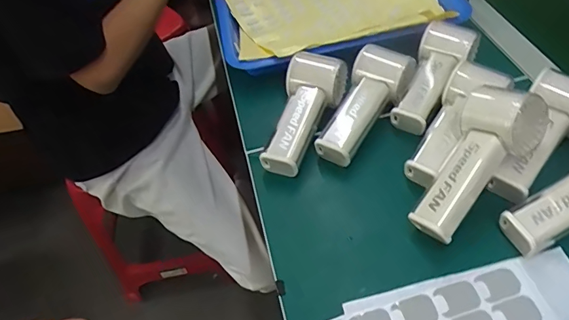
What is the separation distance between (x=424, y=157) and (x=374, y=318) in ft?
0.521

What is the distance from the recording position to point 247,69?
54.6cm

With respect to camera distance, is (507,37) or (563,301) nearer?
(563,301)

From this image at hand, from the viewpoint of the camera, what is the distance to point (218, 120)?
1.461 m

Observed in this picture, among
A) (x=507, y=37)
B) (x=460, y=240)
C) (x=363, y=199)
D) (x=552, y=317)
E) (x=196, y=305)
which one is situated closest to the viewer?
(x=552, y=317)

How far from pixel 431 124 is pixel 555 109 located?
118 millimetres

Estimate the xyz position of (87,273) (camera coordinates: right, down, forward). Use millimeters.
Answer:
(-513, 296, 1199)

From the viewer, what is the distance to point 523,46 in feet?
1.886

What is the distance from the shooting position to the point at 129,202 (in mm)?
836

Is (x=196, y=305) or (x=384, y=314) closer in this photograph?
(x=384, y=314)

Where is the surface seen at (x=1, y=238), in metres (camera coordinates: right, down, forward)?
(-0.883, 0.246, 1.463)

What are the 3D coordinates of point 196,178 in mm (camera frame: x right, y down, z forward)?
(-160, 34, 816)

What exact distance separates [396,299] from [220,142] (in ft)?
4.046

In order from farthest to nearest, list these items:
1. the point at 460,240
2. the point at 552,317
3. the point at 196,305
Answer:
1. the point at 196,305
2. the point at 460,240
3. the point at 552,317

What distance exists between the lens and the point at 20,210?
1.422 m

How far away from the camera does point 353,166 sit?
45.6 cm

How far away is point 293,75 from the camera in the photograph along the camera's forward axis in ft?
1.618

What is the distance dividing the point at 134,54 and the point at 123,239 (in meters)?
1.139

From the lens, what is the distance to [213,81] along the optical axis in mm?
1016

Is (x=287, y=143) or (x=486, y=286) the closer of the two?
(x=486, y=286)

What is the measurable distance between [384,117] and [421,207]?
138mm

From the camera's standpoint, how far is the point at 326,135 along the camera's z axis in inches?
17.67

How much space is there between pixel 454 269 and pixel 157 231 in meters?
1.452
